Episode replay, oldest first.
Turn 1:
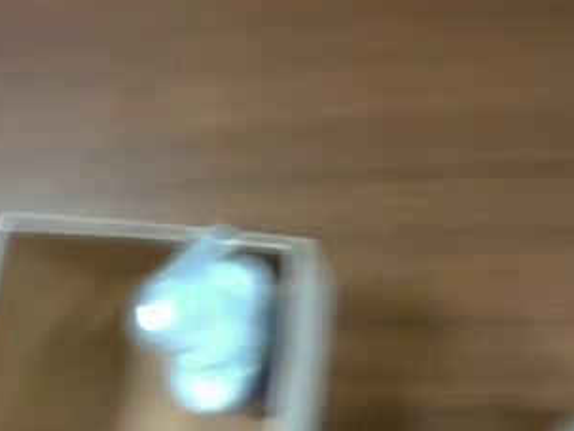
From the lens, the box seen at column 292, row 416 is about 304 millimeters away.
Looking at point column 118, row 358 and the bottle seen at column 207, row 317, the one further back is point column 118, row 358.
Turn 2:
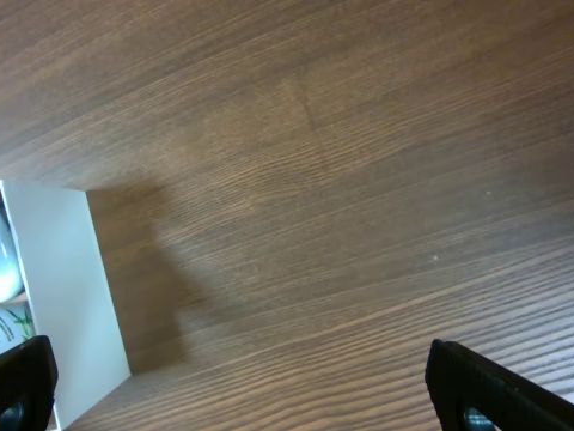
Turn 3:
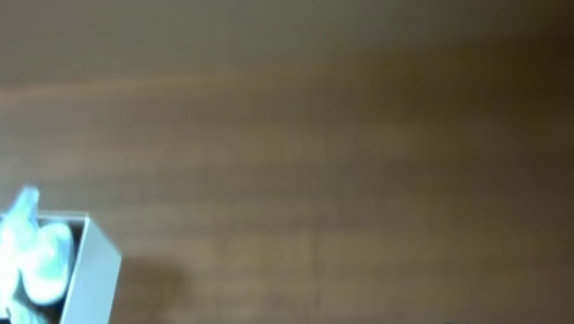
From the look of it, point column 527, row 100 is 644 millimeters from the camera.
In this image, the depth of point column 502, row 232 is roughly 528 millimeters.
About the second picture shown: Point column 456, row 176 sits 336 millimeters from the camera.
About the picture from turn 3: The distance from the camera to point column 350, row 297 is 480 millimeters.
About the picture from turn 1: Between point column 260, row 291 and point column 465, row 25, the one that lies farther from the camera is point column 465, row 25.
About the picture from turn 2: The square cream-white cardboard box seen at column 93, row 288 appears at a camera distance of 334 millimeters.
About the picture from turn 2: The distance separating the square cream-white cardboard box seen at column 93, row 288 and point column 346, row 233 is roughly 230 millimeters.
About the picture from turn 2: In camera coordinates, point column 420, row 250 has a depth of 337 millimeters.
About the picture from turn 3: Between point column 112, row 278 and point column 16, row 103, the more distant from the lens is point column 16, row 103.
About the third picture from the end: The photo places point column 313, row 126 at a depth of 461 millimeters.
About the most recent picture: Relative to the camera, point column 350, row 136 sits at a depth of 605 millimeters.
